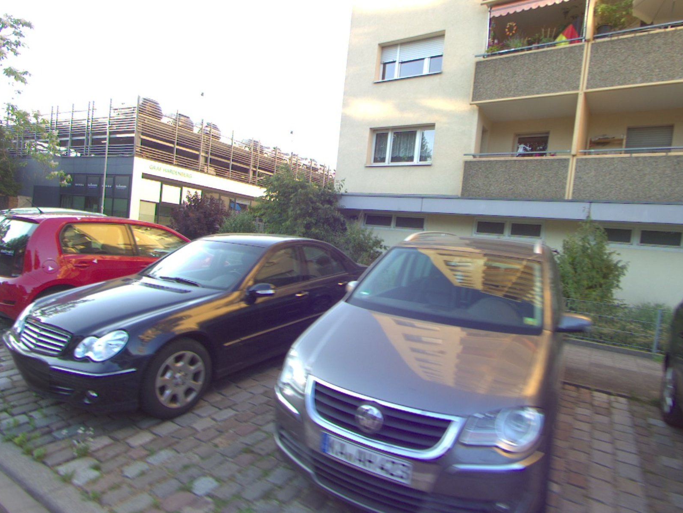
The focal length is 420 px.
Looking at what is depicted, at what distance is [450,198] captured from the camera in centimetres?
1259

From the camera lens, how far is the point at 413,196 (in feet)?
44.4

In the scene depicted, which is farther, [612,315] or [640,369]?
[612,315]

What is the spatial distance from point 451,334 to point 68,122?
40.3m

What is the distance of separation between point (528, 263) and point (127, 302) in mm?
3346

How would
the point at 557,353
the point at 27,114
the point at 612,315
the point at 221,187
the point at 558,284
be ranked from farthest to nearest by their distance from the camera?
1. the point at 221,187
2. the point at 27,114
3. the point at 612,315
4. the point at 558,284
5. the point at 557,353

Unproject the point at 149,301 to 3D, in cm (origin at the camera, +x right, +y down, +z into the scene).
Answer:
(-162, 37, 359)

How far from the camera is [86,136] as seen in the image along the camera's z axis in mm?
38318

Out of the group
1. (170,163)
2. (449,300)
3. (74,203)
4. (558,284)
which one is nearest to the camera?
(558,284)

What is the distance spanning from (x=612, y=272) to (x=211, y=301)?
8593 mm

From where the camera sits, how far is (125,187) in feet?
98.0

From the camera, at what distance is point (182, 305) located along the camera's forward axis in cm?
364

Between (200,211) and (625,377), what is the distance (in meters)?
13.4

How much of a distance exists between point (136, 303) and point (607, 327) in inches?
301

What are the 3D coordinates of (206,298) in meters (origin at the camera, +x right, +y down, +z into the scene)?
(-1.21, 0.36, 3.82)

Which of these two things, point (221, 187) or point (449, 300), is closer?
point (449, 300)

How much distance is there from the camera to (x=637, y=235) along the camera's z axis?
1016cm

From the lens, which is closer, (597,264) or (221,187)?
(597,264)

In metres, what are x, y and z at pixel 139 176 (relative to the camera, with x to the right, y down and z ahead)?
(-14.01, -5.33, 29.75)

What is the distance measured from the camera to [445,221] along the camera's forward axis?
1297 centimetres

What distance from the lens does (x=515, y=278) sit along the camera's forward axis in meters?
3.99

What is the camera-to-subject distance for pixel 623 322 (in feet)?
24.8

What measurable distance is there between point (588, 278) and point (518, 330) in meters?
5.95
